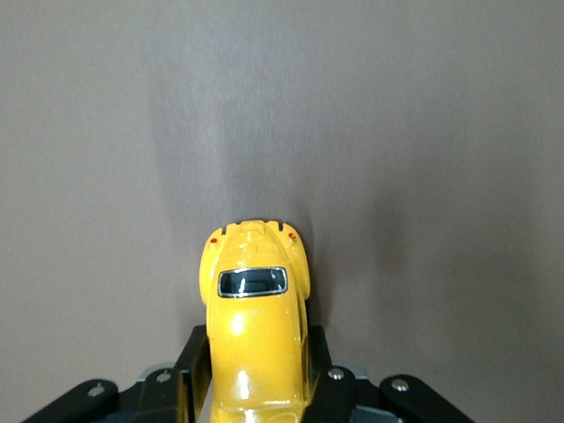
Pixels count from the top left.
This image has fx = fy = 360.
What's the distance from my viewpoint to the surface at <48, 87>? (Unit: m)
~0.165 m
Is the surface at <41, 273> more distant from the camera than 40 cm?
no
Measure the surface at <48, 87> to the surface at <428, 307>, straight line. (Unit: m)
~0.202 m
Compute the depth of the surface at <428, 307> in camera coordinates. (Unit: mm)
~160 mm
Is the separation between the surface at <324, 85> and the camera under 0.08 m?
no
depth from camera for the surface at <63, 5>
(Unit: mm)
~161 mm
